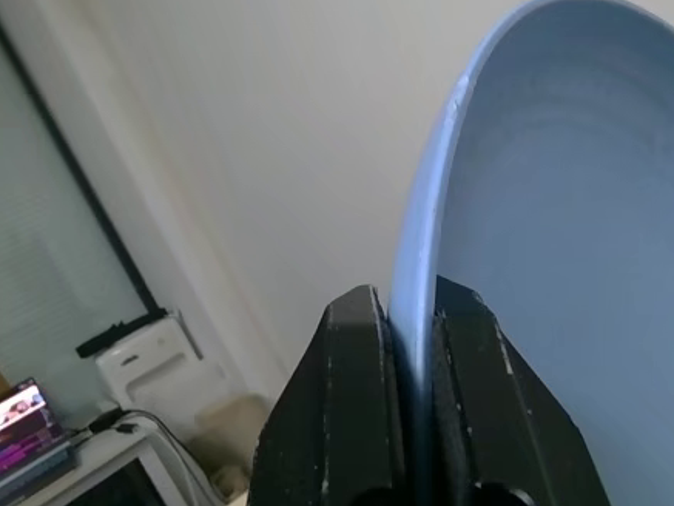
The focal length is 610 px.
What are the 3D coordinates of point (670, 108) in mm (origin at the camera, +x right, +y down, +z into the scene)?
(95, -41, 172)

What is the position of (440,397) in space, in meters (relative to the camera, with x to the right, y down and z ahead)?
(0.012, 0.017, 0.070)

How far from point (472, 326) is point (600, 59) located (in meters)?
0.11

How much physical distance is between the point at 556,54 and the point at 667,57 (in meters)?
0.04

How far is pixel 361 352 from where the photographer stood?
71 mm

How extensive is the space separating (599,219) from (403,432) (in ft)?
0.36

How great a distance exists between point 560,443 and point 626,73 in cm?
13.0

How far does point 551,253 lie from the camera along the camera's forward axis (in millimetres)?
145

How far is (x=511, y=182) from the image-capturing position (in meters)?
0.14

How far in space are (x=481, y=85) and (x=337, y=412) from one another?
8.2cm

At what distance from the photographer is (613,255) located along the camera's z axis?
0.527 ft

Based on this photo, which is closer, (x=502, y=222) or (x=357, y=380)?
(x=357, y=380)

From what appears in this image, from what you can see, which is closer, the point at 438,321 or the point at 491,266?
the point at 438,321

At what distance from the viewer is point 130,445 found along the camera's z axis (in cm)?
134.8

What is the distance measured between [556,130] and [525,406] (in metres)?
0.10

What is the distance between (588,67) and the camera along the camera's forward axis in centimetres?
15.1

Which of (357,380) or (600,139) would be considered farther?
(600,139)

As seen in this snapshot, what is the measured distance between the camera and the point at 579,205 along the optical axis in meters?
0.15

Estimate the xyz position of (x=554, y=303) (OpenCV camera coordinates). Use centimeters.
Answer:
(5.1, 1.2, 14.2)

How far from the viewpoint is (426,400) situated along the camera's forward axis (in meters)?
0.07

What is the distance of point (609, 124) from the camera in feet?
0.53
